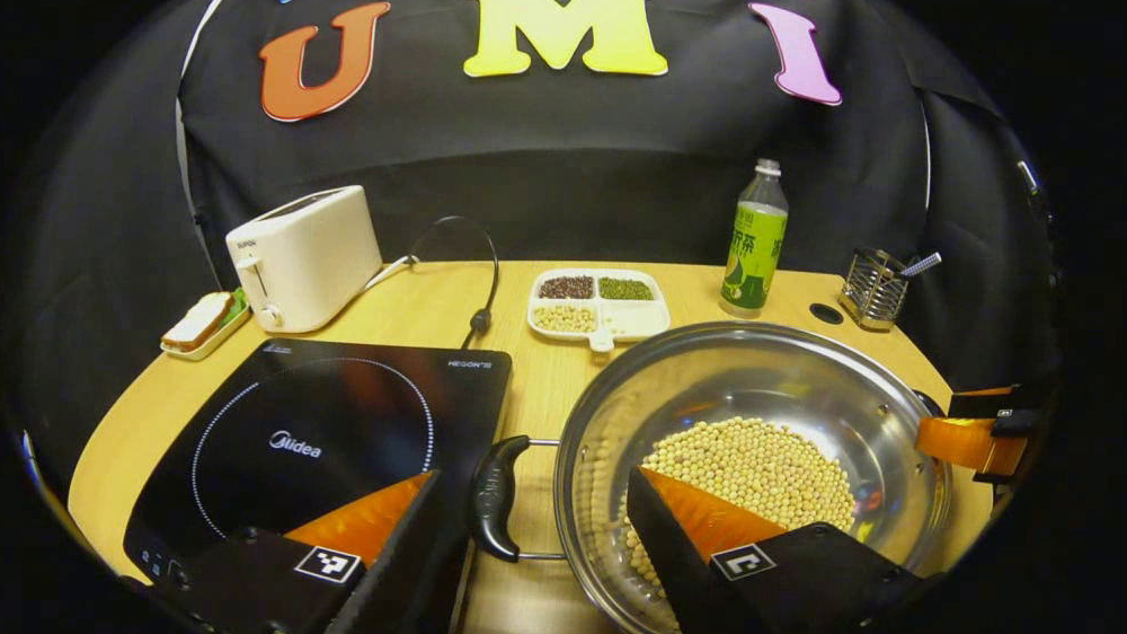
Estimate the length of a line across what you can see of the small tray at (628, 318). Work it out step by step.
Physical size ≈ 14.9 cm
Edges: (526, 310), (667, 310)
Apparent size = 667 − 526 = 141 px
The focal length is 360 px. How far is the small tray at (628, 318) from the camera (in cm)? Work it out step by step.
Distance from the camera = focal length × physical size ÷ apparent size = 360 × 14.9 ÷ 141 = 38.0 cm
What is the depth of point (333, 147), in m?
0.495
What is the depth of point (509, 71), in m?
0.435
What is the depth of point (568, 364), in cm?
31.2
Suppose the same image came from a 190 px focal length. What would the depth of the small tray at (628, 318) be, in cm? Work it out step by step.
Distance from the camera = focal length × physical size ÷ apparent size = 190 × 14.9 ÷ 141 = 20.1 cm
